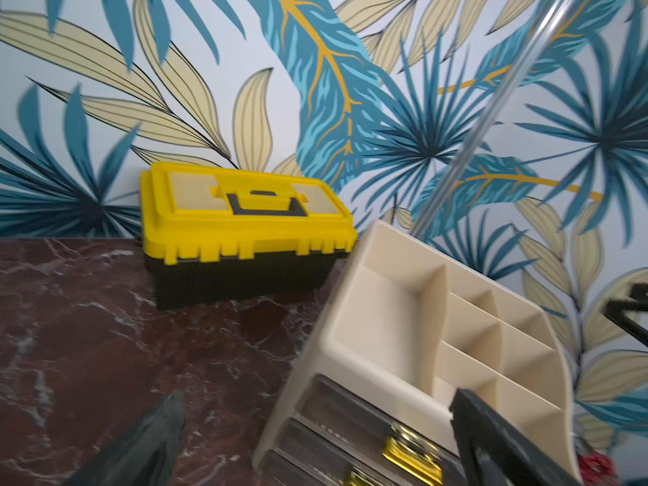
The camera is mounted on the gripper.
Cam-frame gripper up/down to face the small gold handle seen at (409,450)	down
distance from camera to the small gold handle seen at (409,450)	8.3 inches
pre-approach TCP alignment for the drawer seen at (343,418)	right: 0.8 inches / down: 5.0 inches
the drawer seen at (343,418) depth value	8.7 inches
